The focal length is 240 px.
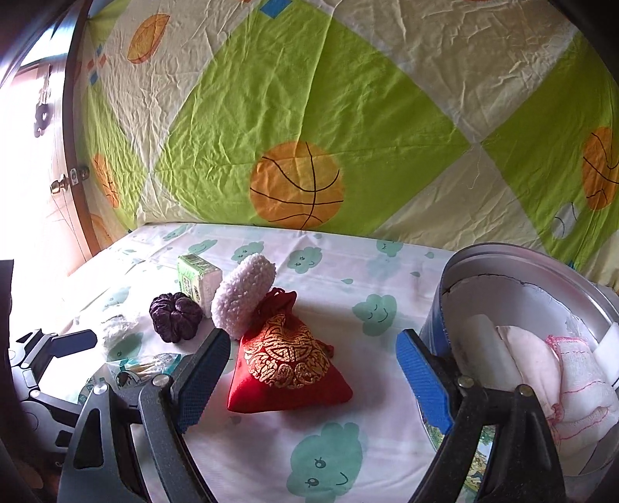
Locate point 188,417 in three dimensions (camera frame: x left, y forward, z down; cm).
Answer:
(4.4, 6.4, 5.4)

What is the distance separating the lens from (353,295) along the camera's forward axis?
258mm

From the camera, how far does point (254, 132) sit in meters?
0.29

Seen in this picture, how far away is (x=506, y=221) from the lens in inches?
10.83

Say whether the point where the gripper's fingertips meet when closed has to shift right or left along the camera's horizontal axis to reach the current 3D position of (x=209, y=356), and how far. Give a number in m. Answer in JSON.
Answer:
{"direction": "left", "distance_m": 0.045}

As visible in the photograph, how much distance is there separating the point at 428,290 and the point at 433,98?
0.781ft

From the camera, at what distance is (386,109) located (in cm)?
23.3

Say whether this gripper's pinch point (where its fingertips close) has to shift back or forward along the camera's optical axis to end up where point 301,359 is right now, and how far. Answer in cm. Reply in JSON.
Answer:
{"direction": "forward", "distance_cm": 2.0}

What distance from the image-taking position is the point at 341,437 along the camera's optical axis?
0.13 meters

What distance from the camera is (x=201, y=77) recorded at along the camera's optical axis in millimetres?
254

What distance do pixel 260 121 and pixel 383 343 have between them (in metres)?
0.31

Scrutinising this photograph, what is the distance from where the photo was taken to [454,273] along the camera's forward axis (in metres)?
0.21

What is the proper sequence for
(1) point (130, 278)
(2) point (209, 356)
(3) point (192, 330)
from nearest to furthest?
(2) point (209, 356) → (3) point (192, 330) → (1) point (130, 278)

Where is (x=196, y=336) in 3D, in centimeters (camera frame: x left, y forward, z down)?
(11.4, 20.8, 6.9)

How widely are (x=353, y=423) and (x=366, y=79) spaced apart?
34.6 cm

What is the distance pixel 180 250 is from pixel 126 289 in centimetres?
12.7

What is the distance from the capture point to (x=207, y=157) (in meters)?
0.34

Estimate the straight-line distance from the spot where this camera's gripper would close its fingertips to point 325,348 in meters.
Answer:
0.08

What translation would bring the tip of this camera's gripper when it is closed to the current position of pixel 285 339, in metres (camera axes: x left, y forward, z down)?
(0.020, 0.033, 0.015)

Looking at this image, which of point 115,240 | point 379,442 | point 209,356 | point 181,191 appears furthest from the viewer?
point 115,240

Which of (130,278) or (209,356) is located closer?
(209,356)

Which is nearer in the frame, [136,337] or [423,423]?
[423,423]

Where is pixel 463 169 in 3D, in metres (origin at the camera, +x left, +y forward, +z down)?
(-0.205, 0.255, -0.132)

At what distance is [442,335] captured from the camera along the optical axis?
12.0 cm

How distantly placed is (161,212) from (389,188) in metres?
0.47

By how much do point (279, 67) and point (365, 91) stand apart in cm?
11.9

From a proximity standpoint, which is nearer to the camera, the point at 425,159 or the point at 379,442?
the point at 379,442
